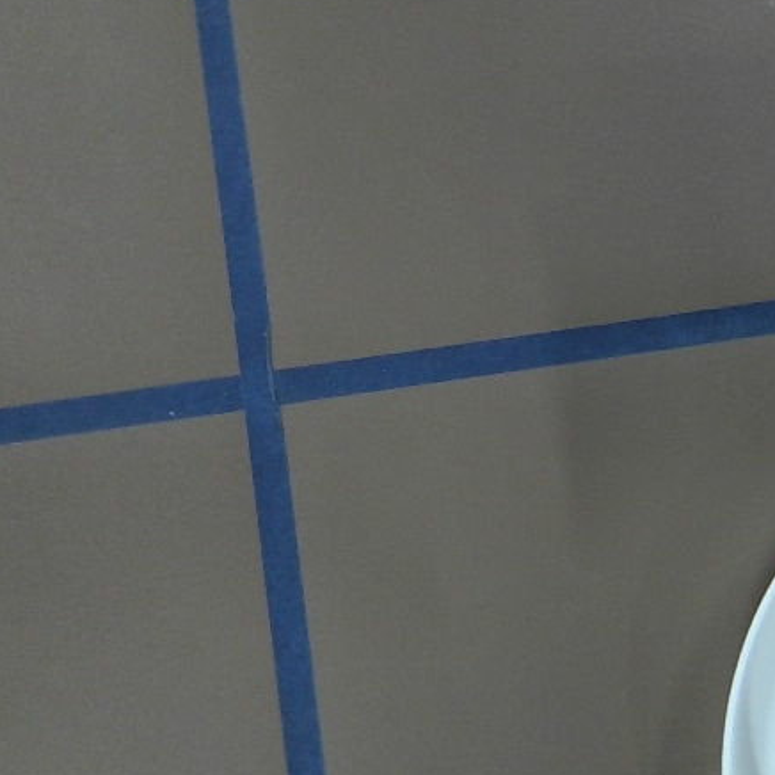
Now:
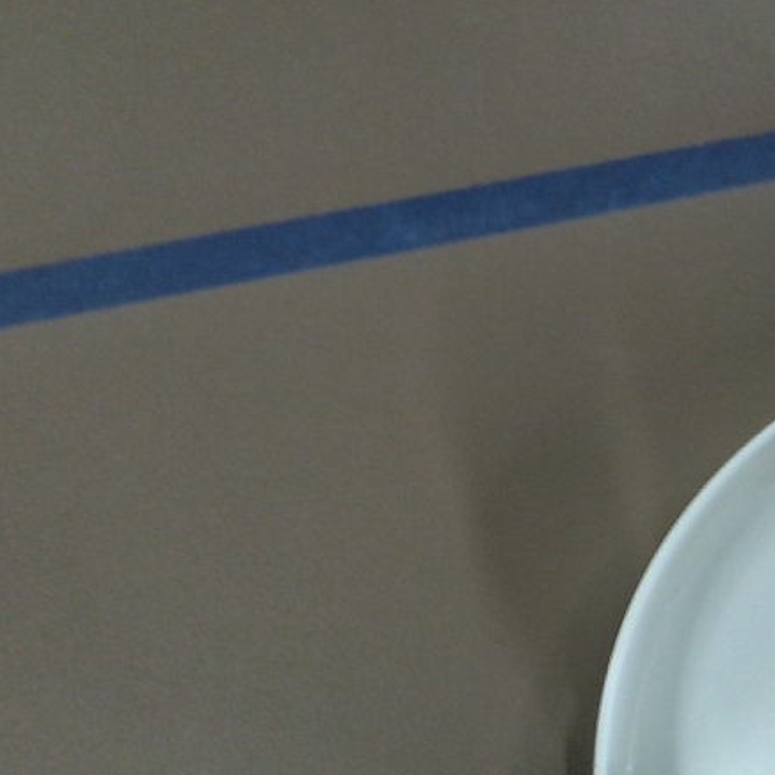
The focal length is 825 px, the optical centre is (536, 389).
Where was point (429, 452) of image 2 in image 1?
[680, 478]
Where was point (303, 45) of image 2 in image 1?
[614, 216]
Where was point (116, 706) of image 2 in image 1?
[472, 632]
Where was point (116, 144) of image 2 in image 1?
[498, 273]
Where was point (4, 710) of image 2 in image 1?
[402, 629]
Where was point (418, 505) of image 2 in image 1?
[672, 513]
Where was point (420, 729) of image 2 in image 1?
[665, 664]
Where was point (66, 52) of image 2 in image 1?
[471, 215]
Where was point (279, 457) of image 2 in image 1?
[585, 475]
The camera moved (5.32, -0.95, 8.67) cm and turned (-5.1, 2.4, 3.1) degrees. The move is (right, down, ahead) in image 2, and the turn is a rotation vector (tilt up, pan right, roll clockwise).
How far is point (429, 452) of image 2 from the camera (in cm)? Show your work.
Match in image 1: (680, 478)
Lens distortion: small
Without the rotation = (680, 478) rotated by (5.1, -2.4, -3.1) degrees = (647, 397)
Disparity in x = 647 − 429 = 218 px
Pixels from centre = 647 − 536 = 111 px
Depth = (focal length × move right − pixels from centre × move ahead) ÷ disparity = (825 × 5.32 − 111 × 8.67) ÷ 218 = (4389 − 962.37) ÷ 218 = 3426.63 ÷ 218 = 15.7 cm
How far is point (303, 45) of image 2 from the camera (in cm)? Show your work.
Match in image 1: (614, 216)
Lens distortion: small
Without the rotation = (614, 216) rotated by (5.1, -2.4, -3.1) degrees = (569, 135)
Disparity in x = 569 − 303 = 266 px
Pixels from centre = 569 − 536 = 33 px
Depth = (focal length × move right − pixels from centre × move ahead) ÷ disparity = (825 × 5.32 − 33 × 8.67) ÷ 266 = (4389 − 286.11) ÷ 266 = 4102.89 ÷ 266 = 15.4 cm
